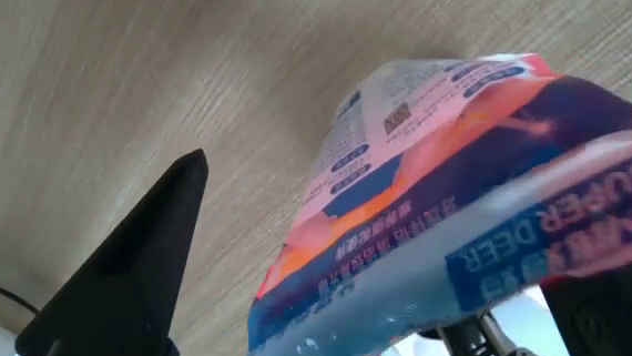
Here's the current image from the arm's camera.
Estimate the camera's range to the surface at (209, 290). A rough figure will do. 296 millimetres
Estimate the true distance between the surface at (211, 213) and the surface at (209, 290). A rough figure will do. 74 millimetres
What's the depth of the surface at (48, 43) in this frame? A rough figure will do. 237 millimetres
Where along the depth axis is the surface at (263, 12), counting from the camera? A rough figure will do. 201 millimetres
